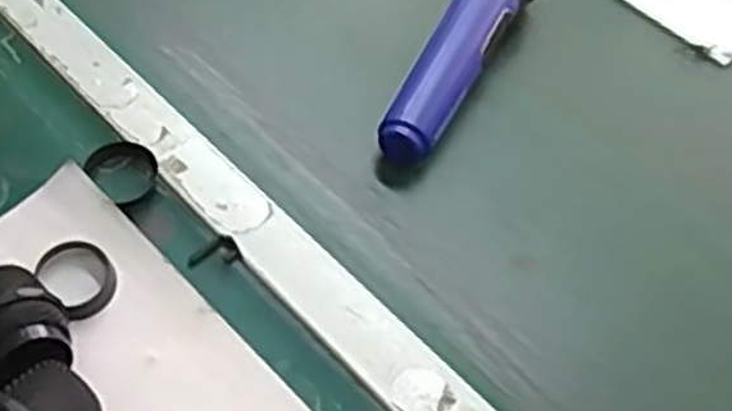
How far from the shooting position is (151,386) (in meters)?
0.46

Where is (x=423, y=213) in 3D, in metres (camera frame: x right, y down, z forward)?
(0.030, 0.004, 0.563)

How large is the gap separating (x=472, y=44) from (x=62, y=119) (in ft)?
0.85

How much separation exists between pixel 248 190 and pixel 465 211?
4.85 inches

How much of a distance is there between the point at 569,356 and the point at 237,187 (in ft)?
0.63

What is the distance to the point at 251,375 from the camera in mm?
474

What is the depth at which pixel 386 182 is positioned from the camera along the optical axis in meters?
0.58

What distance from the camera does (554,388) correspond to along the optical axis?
0.50 metres

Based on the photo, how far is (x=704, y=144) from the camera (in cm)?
64.3

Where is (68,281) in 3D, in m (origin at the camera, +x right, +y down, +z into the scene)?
(-0.153, 0.040, 0.478)

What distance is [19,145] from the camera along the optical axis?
0.55 m

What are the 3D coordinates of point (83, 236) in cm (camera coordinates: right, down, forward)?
(-15.1, 1.7, 49.7)

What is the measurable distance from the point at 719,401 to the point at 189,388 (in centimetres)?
25.5

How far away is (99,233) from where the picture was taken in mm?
504

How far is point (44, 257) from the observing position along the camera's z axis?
487mm

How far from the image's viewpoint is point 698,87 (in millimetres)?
658
